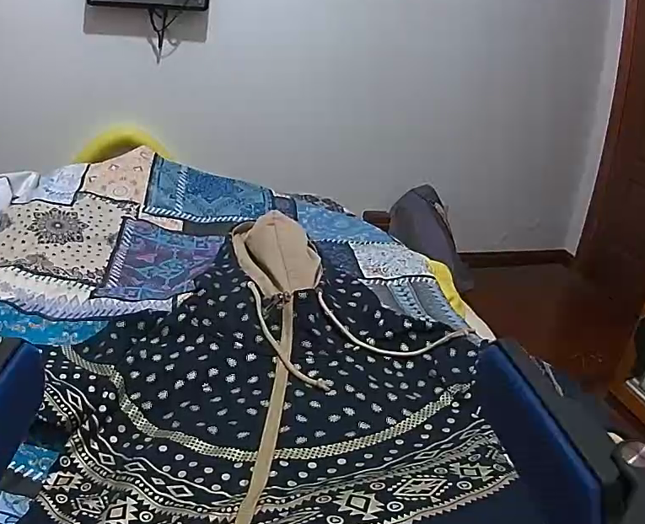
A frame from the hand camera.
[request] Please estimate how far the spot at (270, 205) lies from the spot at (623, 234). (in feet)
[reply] about 6.1ft
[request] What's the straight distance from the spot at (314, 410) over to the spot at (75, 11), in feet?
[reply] about 5.0ft
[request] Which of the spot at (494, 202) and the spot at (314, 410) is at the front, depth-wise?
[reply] the spot at (314, 410)
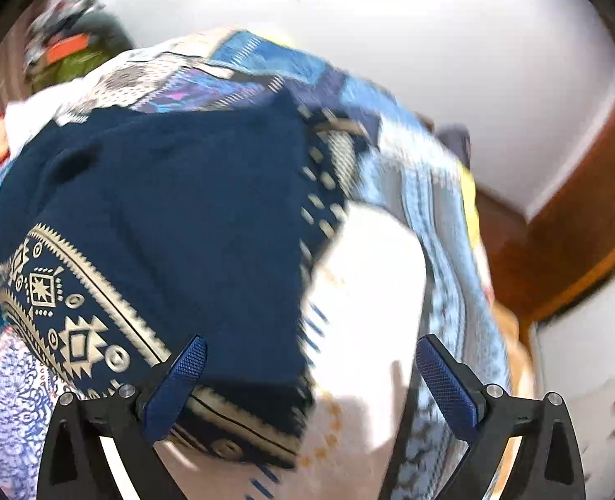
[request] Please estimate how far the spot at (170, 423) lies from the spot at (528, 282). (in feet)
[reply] about 5.6ft
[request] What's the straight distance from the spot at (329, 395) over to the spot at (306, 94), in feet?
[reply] about 1.2ft
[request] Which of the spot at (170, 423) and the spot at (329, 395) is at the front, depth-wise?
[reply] the spot at (170, 423)
